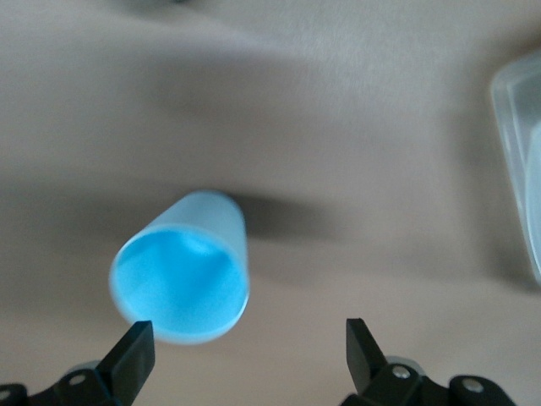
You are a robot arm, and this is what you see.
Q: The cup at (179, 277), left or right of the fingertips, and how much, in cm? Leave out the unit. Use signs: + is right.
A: -5.7
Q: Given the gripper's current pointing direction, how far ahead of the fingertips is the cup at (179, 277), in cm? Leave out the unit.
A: 7.8
